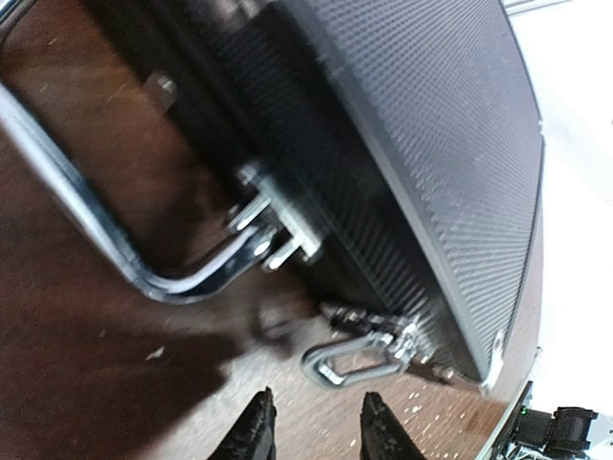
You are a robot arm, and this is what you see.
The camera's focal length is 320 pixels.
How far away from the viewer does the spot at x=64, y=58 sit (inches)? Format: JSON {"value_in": 2.5}
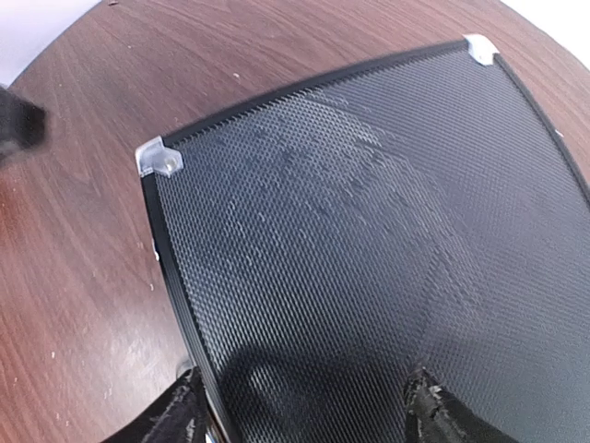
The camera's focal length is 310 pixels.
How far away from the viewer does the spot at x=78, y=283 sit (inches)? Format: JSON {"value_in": 7.0}
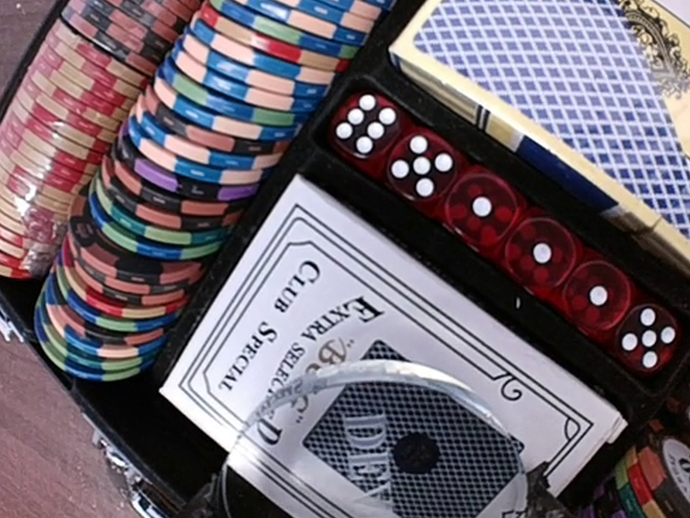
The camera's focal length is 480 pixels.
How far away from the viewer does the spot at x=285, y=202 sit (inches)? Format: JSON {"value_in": 4.1}
